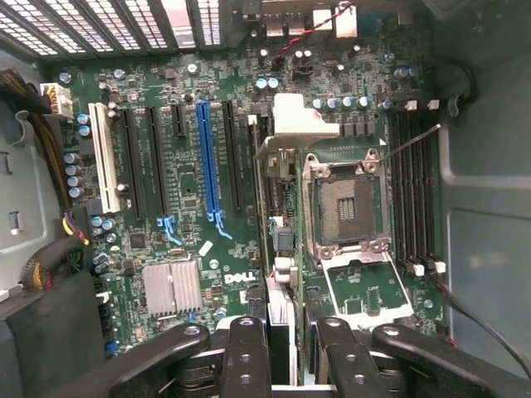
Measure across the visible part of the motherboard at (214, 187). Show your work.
Real size ≈ 31.5 cm
Edge pixels: (72, 196), (437, 173)
Size in the image = sqrt((437 - 72)^2 + (196 - 173)^2) = 366 px
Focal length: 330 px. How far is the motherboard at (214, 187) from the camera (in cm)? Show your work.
Distance from the camera = focal length * real size / size in the image = 330 * 31.5 / 366 = 28.4 cm
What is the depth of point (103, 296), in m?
0.270
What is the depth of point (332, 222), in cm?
28.9
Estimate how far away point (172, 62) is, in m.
0.266
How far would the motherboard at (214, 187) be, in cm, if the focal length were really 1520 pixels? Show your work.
Distance from the camera = focal length * real size / size in the image = 1520 * 31.5 / 366 = 130.8 cm
